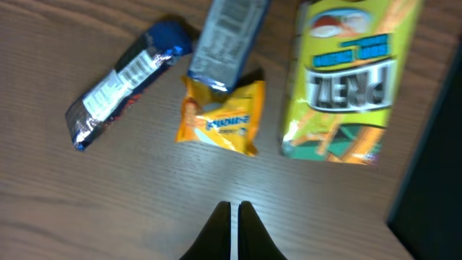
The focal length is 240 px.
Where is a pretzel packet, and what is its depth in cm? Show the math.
Position in the image: (349, 79)
Edge pixels: (291, 69), (397, 85)
Size in the image = sqrt((397 - 291)^2 + (85 - 69)^2) = 107 px
Physical size ≈ 7.9 cm
Depth = focal length * physical size / size in the image = 240 * 7.9 / 107 = 17.7 cm
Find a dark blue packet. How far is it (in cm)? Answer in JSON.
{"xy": [123, 79], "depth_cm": 18.4}
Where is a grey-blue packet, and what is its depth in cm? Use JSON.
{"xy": [227, 40], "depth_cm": 17.5}
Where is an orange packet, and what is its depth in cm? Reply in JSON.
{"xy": [219, 120], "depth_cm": 18.4}
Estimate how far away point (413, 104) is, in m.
0.20
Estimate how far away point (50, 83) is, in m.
0.22
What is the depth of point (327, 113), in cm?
18.0
